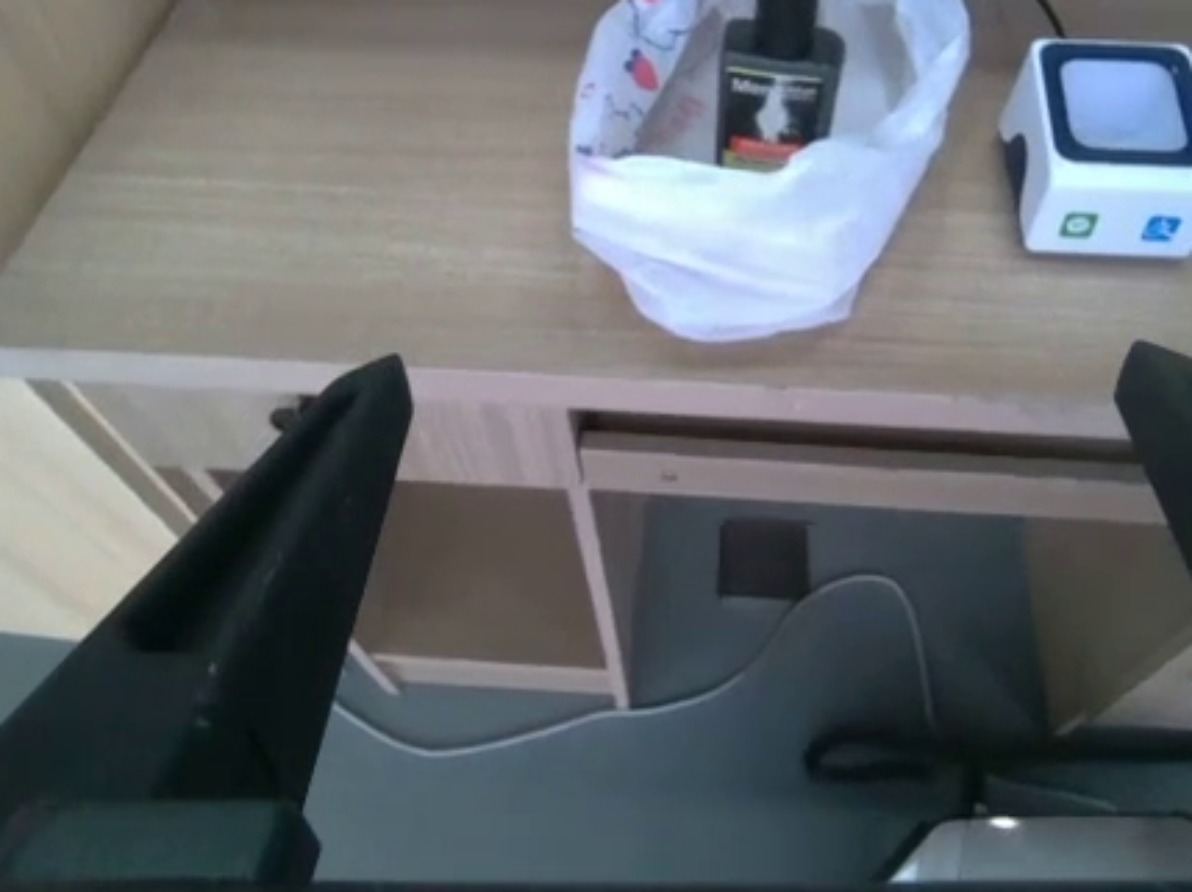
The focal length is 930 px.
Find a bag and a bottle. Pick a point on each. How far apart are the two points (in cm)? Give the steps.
Bag: pixel (740, 248), depth ≈ 43.1 cm
Bottle: pixel (782, 54), depth ≈ 45.2 cm
Difference in the image plane ≈ 10.2 cm
Depth difference = 45.2 - 43.1 = 2.1 cm
Total distance = √(difference in the image plane² + depth difference²) = √(10.2² + 2.1²) = 10.4 cm
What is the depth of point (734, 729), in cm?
105.4
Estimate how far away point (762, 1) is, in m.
0.44
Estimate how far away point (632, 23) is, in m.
0.55
